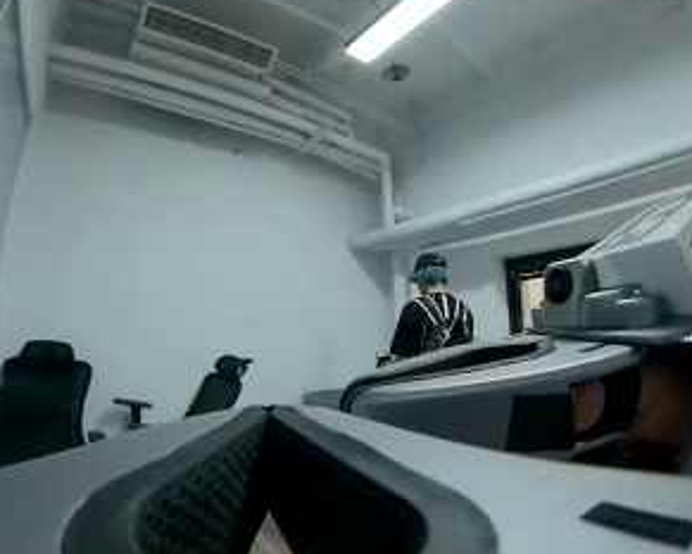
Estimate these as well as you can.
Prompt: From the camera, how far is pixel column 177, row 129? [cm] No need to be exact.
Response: Somewhere near 233 cm.

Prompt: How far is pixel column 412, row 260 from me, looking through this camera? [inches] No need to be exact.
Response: Roughly 130 in.

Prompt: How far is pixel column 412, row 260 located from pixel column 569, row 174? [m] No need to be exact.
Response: approx 1.53 m

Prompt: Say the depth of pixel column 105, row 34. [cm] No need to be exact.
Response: Pixel column 105, row 34 sits about 169 cm away.

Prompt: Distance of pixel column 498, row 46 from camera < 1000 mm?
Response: Nope.

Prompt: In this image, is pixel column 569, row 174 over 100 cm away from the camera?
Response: Yep.

